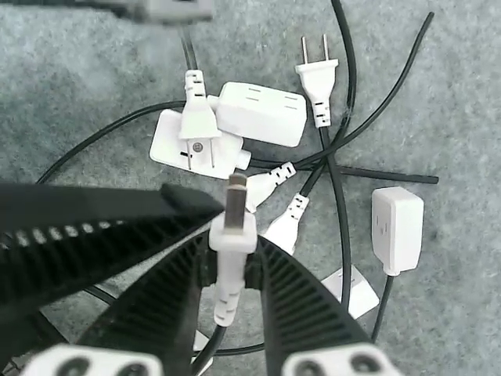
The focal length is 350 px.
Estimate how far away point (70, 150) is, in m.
0.22
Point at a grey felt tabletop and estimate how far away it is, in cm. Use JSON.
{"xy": [87, 70], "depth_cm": 20.7}
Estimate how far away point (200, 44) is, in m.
0.21
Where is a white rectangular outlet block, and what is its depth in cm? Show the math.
Pixel: (263, 117)
Edges: (212, 102), (304, 123)
Span in pixels = √((304 − 212)² + (123 − 102)²) = 94 px
Real span ≈ 5.2 cm
Distance from the camera = focal length × real span / span in pixels = 350 × 5.2 / 94 = 19.4 cm
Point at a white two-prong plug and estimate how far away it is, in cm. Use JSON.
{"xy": [233, 229], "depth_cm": 12.4}
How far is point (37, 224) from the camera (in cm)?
7.4
